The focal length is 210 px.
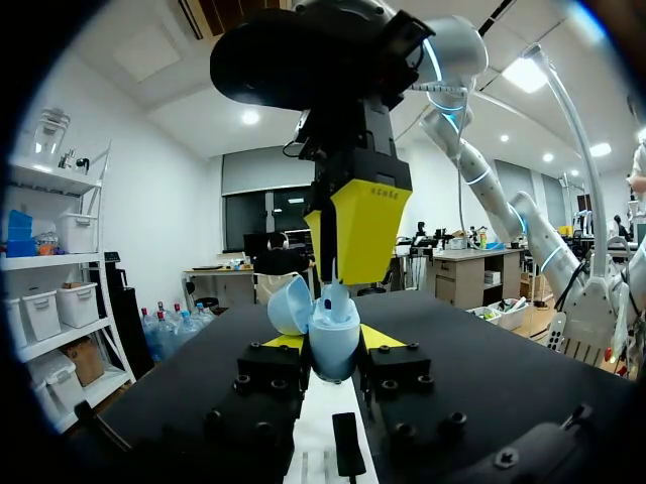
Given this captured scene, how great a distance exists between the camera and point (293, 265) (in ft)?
6.461

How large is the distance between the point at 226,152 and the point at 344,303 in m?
3.530

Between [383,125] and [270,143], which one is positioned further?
[270,143]

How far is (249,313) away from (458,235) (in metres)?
2.536

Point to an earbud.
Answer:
(333, 274)

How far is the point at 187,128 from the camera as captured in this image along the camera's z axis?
1846 millimetres

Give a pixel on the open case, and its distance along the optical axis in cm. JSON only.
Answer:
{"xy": [333, 341], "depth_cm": 8.7}

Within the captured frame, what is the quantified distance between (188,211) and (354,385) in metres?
3.025

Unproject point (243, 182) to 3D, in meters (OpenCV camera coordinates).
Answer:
(-1.380, -0.995, 2.985)

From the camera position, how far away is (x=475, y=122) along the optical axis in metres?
1.950

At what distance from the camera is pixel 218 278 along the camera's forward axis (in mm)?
2703

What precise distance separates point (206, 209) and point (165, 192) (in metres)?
1.005

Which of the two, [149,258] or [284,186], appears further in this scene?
[284,186]

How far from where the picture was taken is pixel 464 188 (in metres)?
2.909

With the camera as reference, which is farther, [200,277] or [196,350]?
[200,277]

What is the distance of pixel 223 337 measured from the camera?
0.415 m

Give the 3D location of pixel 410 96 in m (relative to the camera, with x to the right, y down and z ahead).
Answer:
(0.819, -1.590, 1.733)

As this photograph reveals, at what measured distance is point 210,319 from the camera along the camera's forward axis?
154.7 centimetres

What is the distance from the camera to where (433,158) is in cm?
288.1
